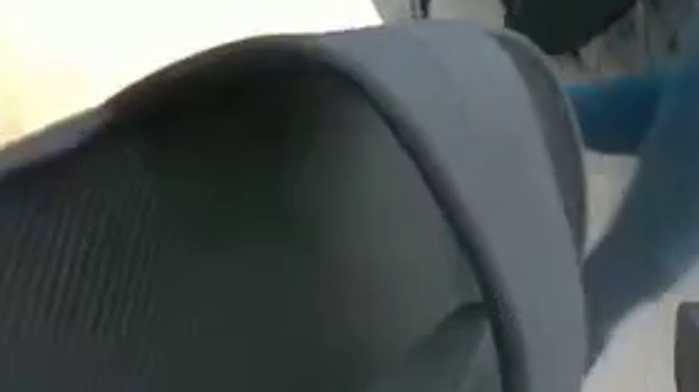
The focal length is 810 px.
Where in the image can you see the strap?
(228, 285)

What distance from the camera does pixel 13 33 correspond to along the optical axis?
0.629 ft

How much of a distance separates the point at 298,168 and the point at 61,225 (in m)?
0.040

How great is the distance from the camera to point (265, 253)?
0.152 m

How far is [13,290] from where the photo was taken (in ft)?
0.465

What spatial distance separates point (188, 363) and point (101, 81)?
8.0 cm

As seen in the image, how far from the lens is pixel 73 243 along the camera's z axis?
0.144 m

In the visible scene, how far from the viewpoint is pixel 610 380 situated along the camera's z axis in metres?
1.821

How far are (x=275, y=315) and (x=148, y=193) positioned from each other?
0.101 ft

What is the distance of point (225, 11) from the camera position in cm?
23.2

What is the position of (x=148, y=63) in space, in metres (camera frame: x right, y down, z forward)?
(-0.047, -0.032, 0.209)

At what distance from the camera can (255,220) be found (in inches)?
5.98

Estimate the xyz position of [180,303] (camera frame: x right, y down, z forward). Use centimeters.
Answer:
(-2.8, 1.8, 14.9)

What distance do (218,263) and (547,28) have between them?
2.220 metres

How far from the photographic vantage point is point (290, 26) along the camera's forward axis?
24.4 centimetres
